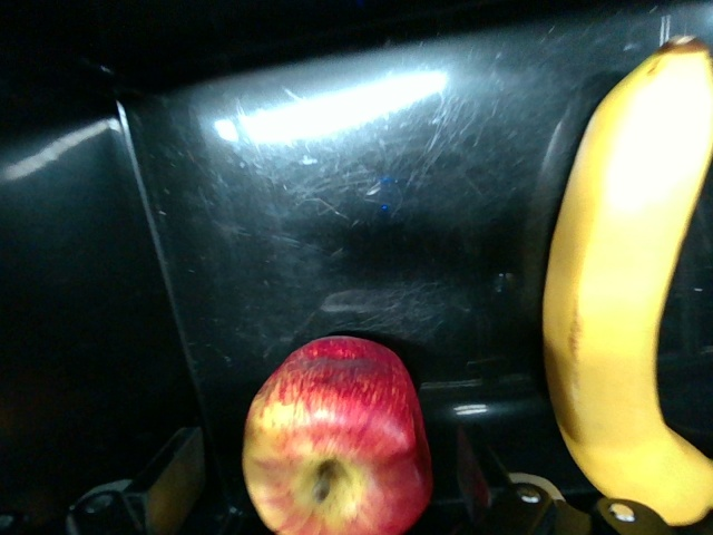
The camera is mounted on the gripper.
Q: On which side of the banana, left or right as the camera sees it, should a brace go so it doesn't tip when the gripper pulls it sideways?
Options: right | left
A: left
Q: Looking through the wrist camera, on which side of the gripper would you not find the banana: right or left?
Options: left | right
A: left
